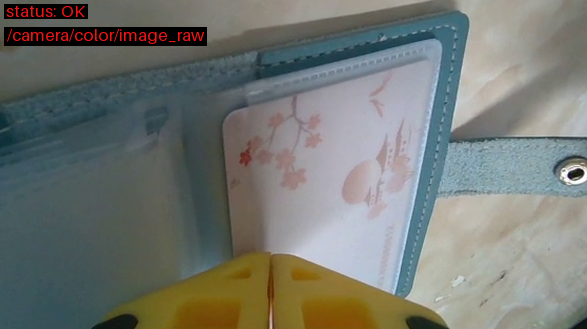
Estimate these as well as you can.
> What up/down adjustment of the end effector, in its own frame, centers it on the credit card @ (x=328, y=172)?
2cm up
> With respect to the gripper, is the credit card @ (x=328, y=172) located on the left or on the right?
right
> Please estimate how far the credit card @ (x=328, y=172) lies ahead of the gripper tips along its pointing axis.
1cm
